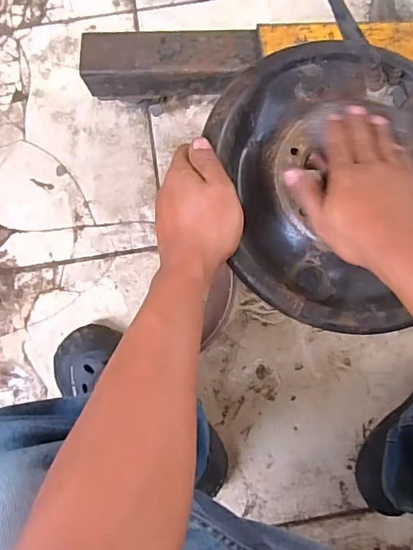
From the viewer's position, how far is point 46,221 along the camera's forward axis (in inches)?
30.42

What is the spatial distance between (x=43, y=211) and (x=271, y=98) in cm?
45.2

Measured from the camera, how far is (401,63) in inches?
17.80

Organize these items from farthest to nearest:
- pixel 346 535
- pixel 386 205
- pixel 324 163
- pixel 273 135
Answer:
1. pixel 346 535
2. pixel 273 135
3. pixel 324 163
4. pixel 386 205

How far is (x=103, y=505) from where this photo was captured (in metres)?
0.255

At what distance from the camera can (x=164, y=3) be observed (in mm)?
808

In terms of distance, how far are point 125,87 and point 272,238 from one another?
0.359 meters

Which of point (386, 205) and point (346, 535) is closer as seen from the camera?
point (386, 205)

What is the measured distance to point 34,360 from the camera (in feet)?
2.471

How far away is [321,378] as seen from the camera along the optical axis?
0.713m

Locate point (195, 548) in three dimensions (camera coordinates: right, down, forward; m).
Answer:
(-0.006, 0.174, 0.333)

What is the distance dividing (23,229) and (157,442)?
0.579 metres

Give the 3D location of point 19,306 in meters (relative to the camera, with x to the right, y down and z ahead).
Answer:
(-0.274, 0.044, 0.766)

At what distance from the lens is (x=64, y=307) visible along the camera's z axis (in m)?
0.762

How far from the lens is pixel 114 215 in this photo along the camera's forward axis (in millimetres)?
772

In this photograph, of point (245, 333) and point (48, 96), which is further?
point (48, 96)

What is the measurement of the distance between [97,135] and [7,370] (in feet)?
1.233

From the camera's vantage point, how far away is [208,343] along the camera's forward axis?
727 mm

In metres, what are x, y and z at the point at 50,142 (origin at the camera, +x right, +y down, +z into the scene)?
(-0.243, -0.210, 0.791)

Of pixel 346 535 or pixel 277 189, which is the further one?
pixel 346 535

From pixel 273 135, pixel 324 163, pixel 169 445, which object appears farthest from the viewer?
pixel 273 135

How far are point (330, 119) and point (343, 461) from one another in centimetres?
47.8

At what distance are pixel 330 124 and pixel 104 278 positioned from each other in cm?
44.2
